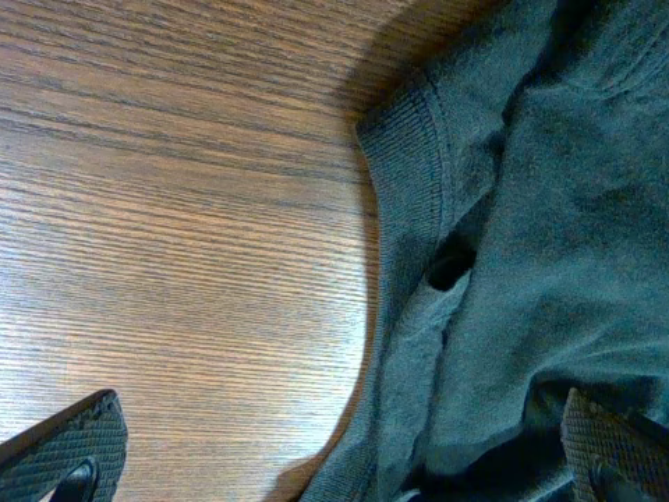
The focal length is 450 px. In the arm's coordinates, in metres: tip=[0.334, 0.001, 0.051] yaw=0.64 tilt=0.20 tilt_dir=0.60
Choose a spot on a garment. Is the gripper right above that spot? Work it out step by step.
Garment: at (576, 148)
Spot straight below the gripper: (307, 270)
Offset right in the image ≈ 0.089 m
Offset up in the image ≈ 0.038 m
Image right, in the arm's axes = (cos(yaw), sin(yaw)) = (cos(0.64), sin(0.64)) = (0.802, 0.597)
Image up, in the arm's axes = (-sin(yaw), cos(yaw)) = (-0.597, 0.802)
Move = offset right × image right + offset up × image up = 0.089 × (0.802, 0.597) + 0.038 × (-0.597, 0.802) = (0.049, 0.084) m
Goal = tip + move = (0.334, 0.001) + (0.049, 0.084) = (0.383, 0.085) m
Length of the move = √(0.049² + 0.084²) = 0.097 m
Lined up (within 0.02 m)? 0.097 ≥ 0.02, so no
